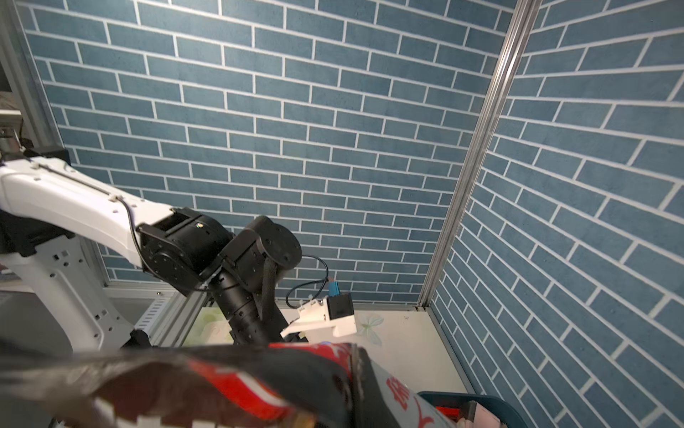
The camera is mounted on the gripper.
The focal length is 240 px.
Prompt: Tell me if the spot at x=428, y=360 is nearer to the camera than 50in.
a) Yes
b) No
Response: a) Yes

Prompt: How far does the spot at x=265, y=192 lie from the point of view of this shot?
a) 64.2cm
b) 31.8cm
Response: a) 64.2cm

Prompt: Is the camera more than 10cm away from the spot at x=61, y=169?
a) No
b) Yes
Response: b) Yes

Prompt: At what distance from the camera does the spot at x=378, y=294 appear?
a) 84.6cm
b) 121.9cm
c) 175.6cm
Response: a) 84.6cm

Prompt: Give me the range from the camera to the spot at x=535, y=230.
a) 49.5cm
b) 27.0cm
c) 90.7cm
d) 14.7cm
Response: a) 49.5cm

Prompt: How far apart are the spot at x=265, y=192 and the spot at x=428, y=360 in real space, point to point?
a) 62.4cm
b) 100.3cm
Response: a) 62.4cm

